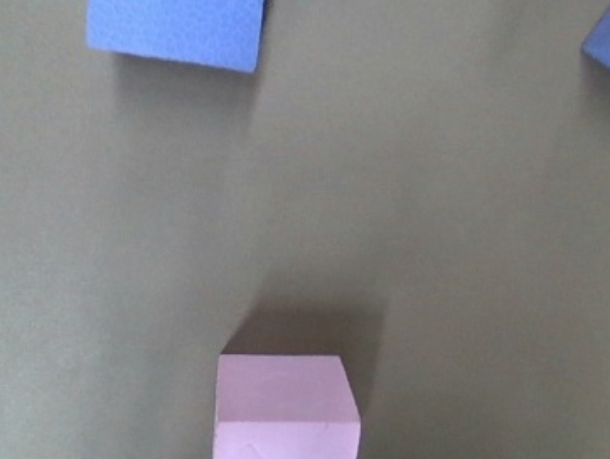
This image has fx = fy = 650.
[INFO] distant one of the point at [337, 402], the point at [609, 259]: point at [609, 259]
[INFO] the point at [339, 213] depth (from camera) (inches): 12.3
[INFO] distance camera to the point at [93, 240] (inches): 11.9
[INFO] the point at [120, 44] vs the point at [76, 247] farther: point at [76, 247]
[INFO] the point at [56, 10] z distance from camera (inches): 10.6
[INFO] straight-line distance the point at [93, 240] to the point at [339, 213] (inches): 4.6
